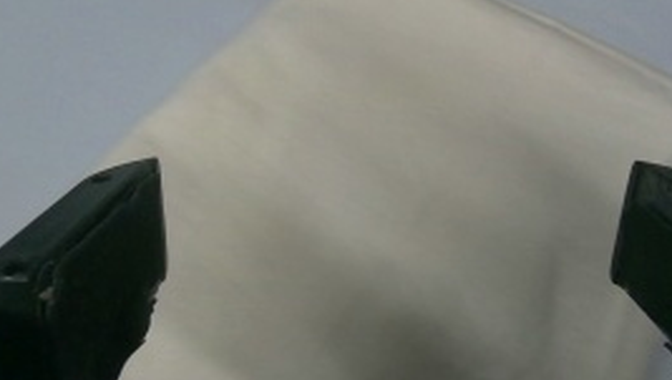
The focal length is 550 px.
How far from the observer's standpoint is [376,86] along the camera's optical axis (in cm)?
18.8

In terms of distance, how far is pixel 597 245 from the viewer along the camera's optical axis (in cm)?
16.4

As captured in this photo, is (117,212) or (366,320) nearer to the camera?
(117,212)

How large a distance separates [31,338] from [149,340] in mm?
104

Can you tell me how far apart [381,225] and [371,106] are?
0.139 ft

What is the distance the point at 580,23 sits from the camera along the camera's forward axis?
0.639 ft

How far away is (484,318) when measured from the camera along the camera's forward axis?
158 millimetres

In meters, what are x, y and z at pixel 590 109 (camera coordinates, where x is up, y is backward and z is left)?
(0.027, -0.181, -0.085)

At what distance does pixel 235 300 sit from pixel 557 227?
9.9cm

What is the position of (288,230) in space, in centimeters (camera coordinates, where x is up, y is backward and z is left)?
(-1.2, -17.2, 1.5)

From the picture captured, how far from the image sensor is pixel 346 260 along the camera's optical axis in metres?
0.166

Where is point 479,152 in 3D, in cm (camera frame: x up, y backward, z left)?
(1.2, -17.6, -4.6)

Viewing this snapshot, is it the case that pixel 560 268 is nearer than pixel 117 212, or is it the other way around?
pixel 117 212

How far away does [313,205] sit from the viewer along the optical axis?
0.571 feet

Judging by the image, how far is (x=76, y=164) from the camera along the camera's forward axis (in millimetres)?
186

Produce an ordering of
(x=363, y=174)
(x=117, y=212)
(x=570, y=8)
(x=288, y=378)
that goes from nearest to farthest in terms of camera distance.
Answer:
(x=117, y=212), (x=288, y=378), (x=363, y=174), (x=570, y=8)

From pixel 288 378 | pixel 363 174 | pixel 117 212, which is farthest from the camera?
pixel 363 174

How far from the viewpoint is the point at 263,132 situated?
0.185 metres

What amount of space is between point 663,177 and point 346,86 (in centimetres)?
12.2

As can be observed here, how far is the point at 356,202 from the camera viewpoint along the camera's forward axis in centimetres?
17.3

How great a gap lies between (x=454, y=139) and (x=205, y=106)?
0.284 ft

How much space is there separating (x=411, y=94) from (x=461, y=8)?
0.137 ft
